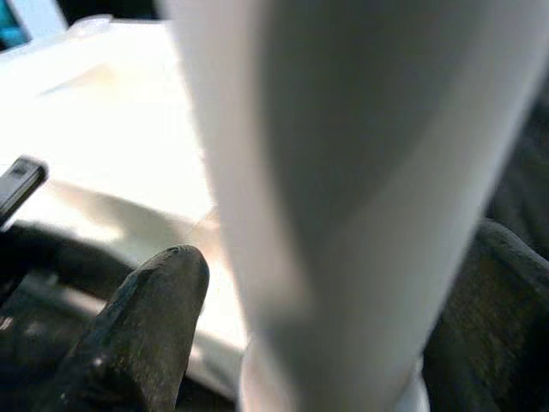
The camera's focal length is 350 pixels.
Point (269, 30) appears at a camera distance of 7 centimeters.
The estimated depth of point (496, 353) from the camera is 6 centimeters.
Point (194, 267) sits 9 centimeters from the camera.
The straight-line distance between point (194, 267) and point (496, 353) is 7 centimeters.
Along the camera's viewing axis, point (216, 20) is 7 centimeters out.
